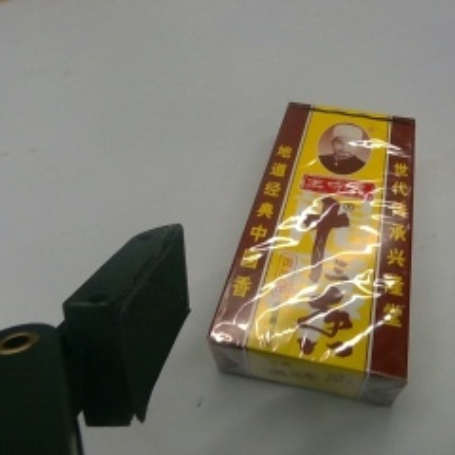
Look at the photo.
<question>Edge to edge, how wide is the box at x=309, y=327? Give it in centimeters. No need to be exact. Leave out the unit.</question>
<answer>6</answer>
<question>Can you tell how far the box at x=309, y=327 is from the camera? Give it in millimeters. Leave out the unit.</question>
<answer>123</answer>
